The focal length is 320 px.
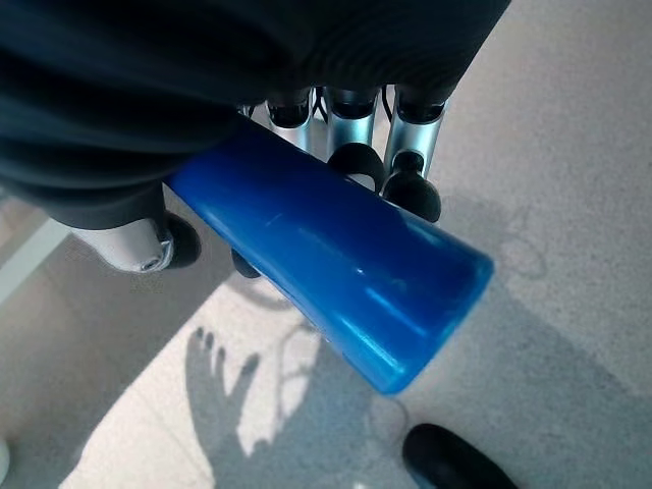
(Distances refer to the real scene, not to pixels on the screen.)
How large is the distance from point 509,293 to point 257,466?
1.307 ft

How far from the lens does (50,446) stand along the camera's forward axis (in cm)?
46.6

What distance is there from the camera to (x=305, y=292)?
0.241ft

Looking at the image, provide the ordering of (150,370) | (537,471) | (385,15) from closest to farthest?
(385,15), (537,471), (150,370)

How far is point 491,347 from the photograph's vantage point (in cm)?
41.4

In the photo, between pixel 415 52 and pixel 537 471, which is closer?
pixel 415 52

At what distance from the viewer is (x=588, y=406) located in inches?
14.86

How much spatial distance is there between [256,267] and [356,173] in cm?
5.4

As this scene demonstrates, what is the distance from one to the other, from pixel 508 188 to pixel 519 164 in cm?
4.3

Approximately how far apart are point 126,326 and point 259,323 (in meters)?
0.212

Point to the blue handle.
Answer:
(336, 275)

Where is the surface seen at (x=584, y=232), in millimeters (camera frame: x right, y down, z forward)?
(371, -37, 436)

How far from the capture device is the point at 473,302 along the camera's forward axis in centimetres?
6.6

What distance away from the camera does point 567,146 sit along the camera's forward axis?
47.2 centimetres

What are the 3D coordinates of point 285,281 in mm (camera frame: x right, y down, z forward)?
(-6, 5, 78)

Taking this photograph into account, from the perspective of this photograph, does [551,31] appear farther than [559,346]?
Yes

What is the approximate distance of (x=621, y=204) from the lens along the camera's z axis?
0.438 meters

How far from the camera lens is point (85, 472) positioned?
444 mm
